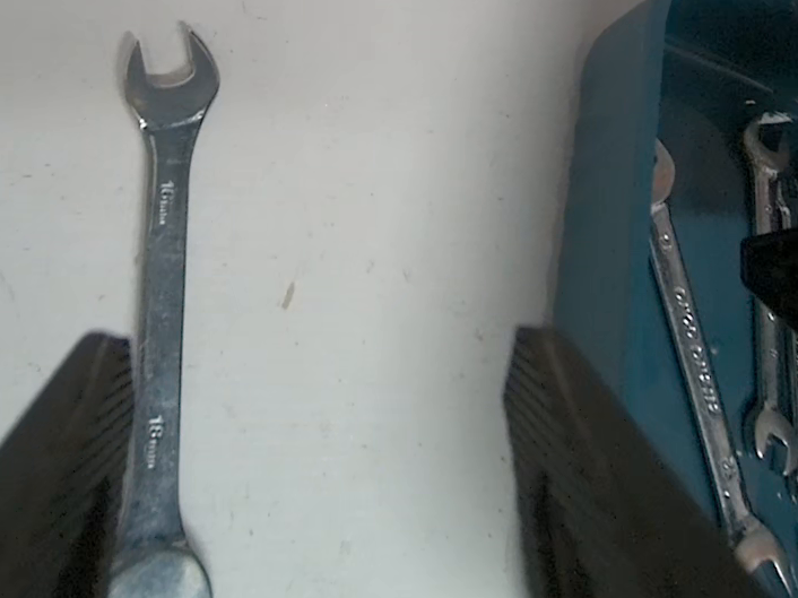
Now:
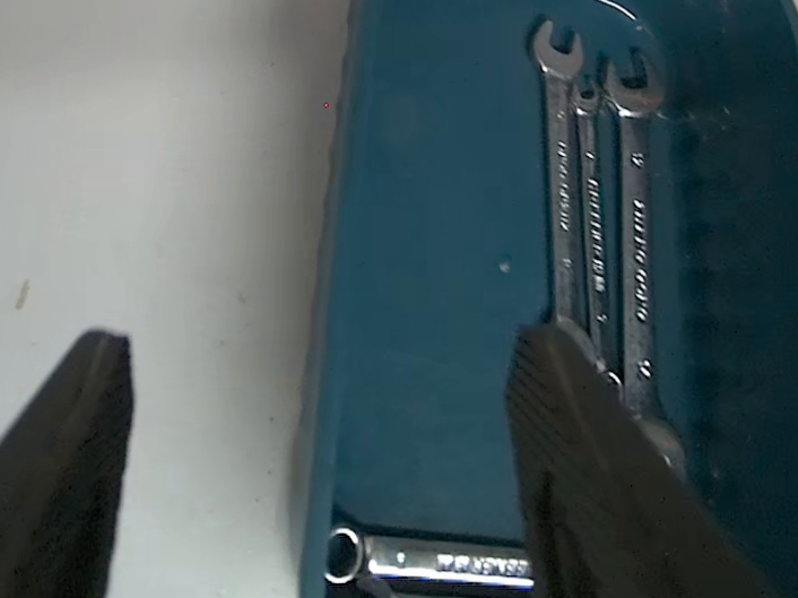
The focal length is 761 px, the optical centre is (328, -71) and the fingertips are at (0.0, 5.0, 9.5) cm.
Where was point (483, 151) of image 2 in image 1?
[696, 232]
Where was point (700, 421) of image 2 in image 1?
out of view
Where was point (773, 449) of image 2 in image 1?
out of view
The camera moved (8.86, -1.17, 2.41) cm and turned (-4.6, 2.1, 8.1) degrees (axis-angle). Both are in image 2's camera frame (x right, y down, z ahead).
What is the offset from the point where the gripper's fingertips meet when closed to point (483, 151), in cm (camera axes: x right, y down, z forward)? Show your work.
Same point in image 1: (696, 232)
Lens distortion: small
Without the rotation = (696, 232) rotated by (4.6, -2.1, -8.1) degrees = (686, 109)
Disparity in x = 686 - 483 = 203 px
Pixels from centre = 686 - 328 = 358 px
Depth = (focal length * move right - pixels from centre * move ahead) / disparity = (761 * 8.86 - 358 * 2.41) / 203 = (6742.46 - 862.78) / 203 = 5879.68 / 203 = 29.0 cm
Right of the camera ≈ 5.9 cm
Down from the camera ≈ 7.9 cm
From the fingertips = (right, down, depth) - fingertips = (5.9, 7.9, 29.0) - (0.0, 5.0, 9.5) = (5.9, 2.9, 19.5) cm
Between the fingers? no
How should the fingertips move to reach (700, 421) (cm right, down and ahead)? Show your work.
Same point in image 1: out of view, so can't triangulate
Estimated depth ≈ 26.9 cm
Right of the camera ≈ 13.2 cm
Down from the camera ≈ 16.3 cm
From the fingertips = (right, down, depth) - fingertips = (13.2, 16.3, 26.9) - (0.0, 5.0, 9.5) = (13.2, 11.3, 17.4) cm
Between the fingers? no
